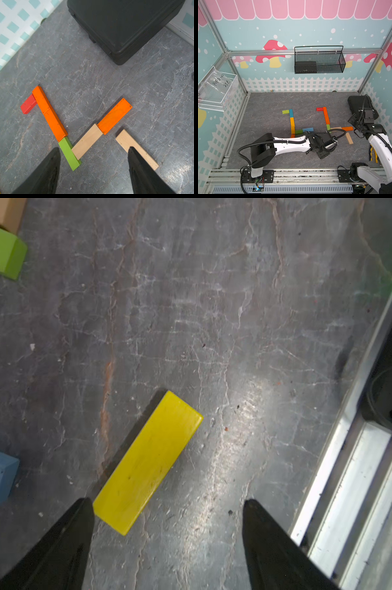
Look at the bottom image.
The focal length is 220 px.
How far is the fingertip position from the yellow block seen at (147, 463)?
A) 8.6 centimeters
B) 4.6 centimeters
B
